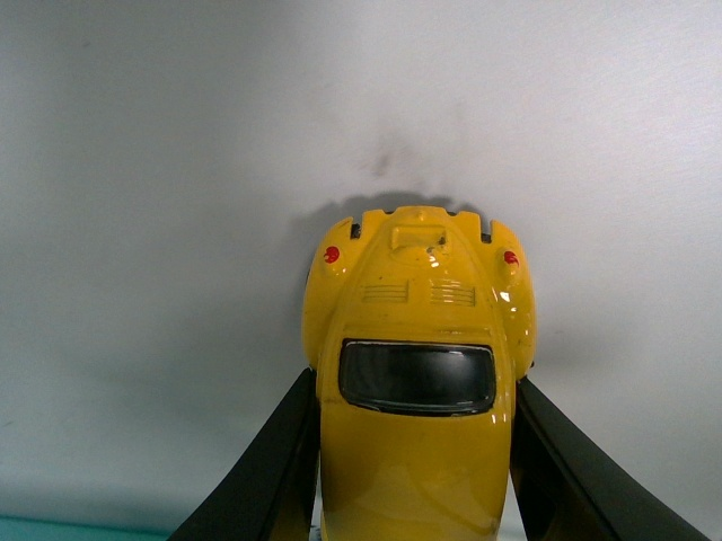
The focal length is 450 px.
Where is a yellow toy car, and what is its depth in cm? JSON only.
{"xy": [420, 326], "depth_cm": 7.4}
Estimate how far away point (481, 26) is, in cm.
7.5
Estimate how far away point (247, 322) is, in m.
0.112
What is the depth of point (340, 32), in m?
0.078
